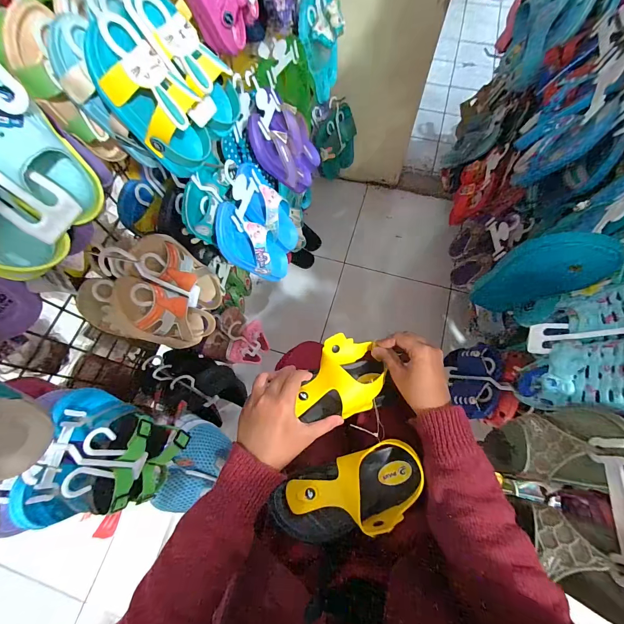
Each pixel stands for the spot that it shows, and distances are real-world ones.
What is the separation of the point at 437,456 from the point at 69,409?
473 millimetres

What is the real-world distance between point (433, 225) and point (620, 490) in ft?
3.530

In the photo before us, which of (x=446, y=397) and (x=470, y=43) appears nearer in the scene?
(x=446, y=397)

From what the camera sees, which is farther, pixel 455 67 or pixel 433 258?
pixel 455 67

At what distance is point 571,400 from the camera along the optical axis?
1.164 feet

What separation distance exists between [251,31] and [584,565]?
35.72 inches

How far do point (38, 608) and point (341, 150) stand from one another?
1.834m

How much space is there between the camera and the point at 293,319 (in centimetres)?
112.1

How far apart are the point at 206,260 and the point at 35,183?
48.5cm

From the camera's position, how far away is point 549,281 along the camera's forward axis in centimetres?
43.6

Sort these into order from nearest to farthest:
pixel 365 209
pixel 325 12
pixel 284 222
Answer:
pixel 284 222 < pixel 325 12 < pixel 365 209

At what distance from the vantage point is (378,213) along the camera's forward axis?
1.243 metres

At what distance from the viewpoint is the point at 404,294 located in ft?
3.752

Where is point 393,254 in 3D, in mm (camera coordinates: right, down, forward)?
(314, -217, 1189)

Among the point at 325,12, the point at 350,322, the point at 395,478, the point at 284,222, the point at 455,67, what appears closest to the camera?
the point at 395,478

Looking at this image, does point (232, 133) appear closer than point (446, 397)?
No

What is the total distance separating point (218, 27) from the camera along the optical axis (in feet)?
1.347

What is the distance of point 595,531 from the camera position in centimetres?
27.8

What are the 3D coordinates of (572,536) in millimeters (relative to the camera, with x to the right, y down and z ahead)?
(234, 202, 270)

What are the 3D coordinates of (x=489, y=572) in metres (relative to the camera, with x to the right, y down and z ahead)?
(0.160, 0.235, 0.270)

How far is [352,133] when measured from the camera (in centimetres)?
102.5

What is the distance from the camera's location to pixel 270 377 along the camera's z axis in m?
0.381

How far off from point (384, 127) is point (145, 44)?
36.56 inches
